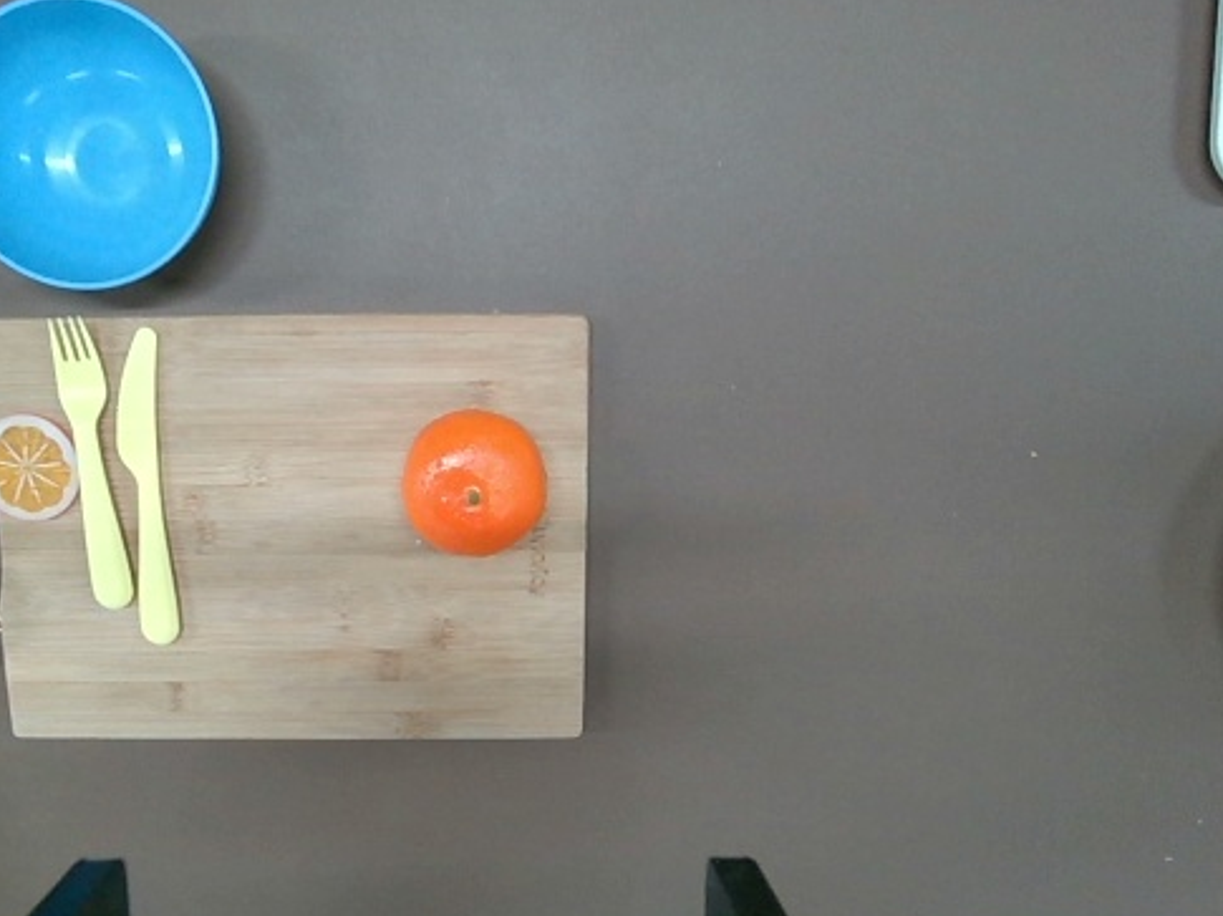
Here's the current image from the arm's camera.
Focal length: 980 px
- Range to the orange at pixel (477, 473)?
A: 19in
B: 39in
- A: 19in
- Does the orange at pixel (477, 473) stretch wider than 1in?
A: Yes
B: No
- A: Yes
